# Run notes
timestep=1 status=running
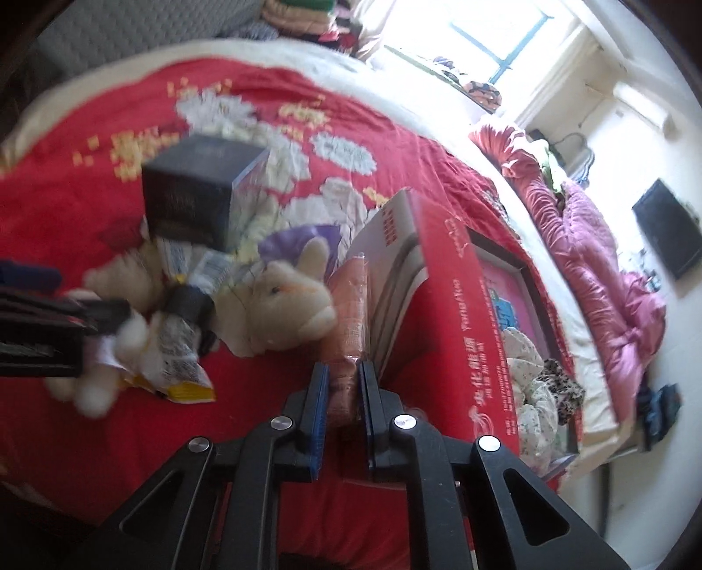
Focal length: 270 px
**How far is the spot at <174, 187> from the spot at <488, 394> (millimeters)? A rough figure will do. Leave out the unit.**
210

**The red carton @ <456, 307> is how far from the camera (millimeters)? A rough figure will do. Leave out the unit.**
126

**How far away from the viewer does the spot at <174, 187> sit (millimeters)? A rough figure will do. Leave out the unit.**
135

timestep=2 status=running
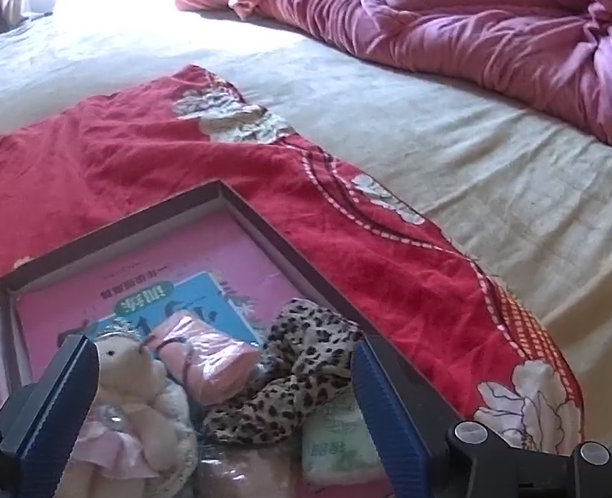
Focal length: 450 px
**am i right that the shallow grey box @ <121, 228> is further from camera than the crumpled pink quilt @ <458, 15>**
no

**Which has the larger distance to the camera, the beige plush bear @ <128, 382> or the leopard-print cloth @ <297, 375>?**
leopard-print cloth

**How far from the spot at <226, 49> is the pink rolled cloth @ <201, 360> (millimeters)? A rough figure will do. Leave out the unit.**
701

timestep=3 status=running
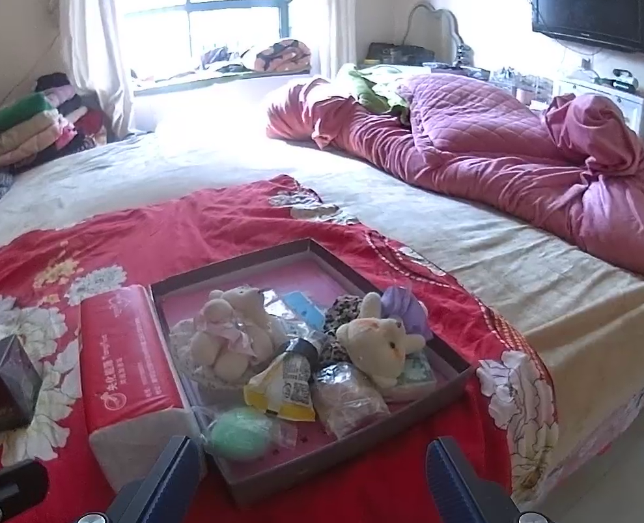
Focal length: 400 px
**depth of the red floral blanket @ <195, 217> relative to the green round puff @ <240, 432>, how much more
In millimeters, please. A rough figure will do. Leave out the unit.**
464

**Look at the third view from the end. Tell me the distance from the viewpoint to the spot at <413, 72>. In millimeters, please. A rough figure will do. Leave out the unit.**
1903

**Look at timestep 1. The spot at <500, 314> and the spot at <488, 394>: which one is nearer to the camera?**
spot at <488, 394>

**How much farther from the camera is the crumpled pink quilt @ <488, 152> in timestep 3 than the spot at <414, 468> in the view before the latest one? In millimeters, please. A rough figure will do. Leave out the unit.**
753

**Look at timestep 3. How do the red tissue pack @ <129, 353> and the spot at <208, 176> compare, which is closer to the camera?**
red tissue pack @ <129, 353>

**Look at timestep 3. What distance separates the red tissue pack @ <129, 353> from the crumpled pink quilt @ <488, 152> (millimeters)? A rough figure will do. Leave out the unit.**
823

